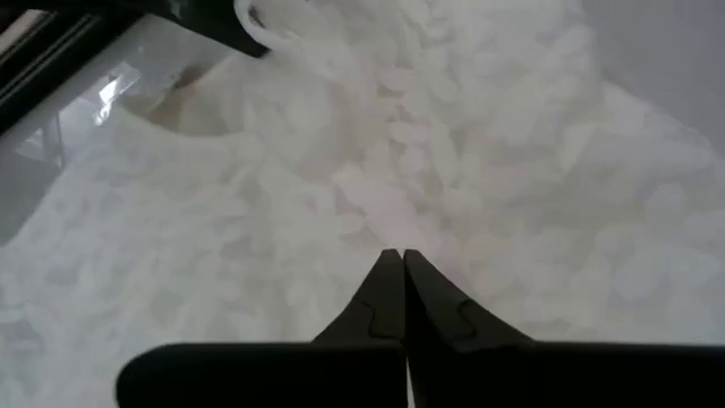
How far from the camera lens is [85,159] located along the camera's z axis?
0.235 meters

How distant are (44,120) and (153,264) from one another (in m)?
0.222

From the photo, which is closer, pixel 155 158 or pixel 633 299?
pixel 633 299

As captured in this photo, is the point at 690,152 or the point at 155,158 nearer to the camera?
the point at 690,152

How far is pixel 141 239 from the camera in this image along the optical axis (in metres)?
0.208

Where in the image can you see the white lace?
[390,231]

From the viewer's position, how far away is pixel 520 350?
0.122 feet

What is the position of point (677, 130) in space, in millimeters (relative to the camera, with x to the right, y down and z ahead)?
(106, -25, 122)

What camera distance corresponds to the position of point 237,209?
188mm

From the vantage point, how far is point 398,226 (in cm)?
15.5

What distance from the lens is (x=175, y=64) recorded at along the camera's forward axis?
0.854ft

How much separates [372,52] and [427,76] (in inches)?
1.36

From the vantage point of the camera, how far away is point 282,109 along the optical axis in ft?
0.635

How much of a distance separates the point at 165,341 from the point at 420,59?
7.23 inches

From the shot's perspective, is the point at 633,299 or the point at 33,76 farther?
the point at 33,76

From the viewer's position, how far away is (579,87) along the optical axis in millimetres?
133

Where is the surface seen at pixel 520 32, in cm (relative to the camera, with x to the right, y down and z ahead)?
(6.2, -6.9, 14.5)

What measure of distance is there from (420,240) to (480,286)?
0.095 feet
